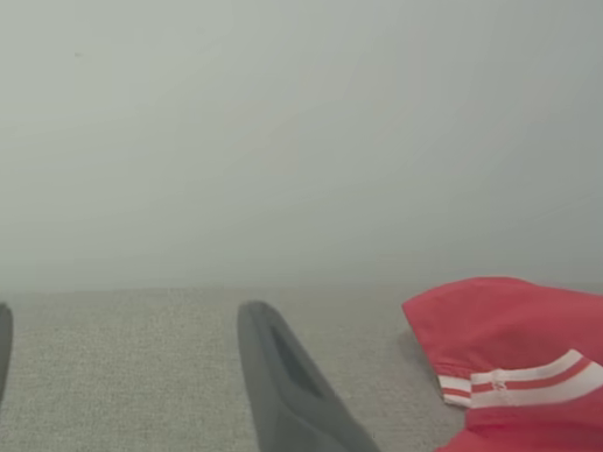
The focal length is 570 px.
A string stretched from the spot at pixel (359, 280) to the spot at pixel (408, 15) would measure 269 millimeters.
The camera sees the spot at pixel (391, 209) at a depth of 645 millimeters.
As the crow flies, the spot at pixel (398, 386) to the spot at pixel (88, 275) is 404 millimeters.
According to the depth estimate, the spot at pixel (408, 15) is 575 millimeters from the camera.
